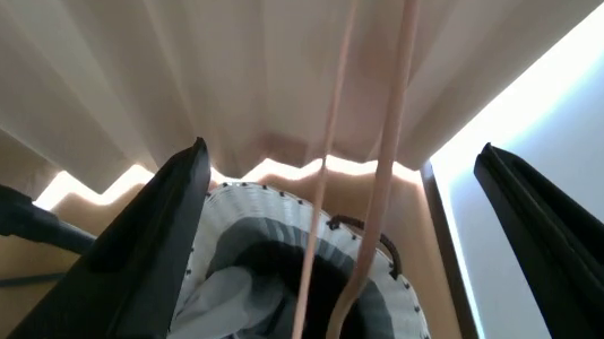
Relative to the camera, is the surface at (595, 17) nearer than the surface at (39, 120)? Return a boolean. True
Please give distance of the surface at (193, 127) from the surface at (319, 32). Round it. Best guess: 37 cm.
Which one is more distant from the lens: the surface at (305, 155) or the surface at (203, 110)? My answer is the surface at (305, 155).
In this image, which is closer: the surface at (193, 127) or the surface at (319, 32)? It's the surface at (319, 32).
